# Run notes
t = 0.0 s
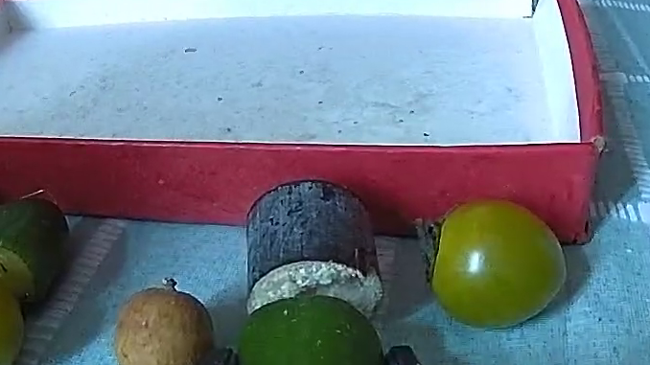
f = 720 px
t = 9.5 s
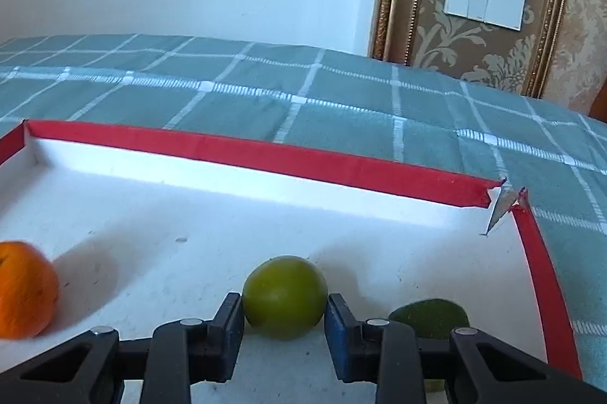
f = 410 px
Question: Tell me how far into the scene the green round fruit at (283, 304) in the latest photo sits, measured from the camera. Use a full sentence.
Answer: Along the camera's viewing axis, the green round fruit at (283, 304) in the latest photo is 0.127 meters out.

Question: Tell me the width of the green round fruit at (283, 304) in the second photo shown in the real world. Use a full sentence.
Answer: Edge to edge, the green round fruit at (283, 304) in the second photo shown spans 0.029 meters.

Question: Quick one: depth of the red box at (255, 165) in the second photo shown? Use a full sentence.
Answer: From the lens, the red box at (255, 165) in the second photo shown is about 0.224 meters away.

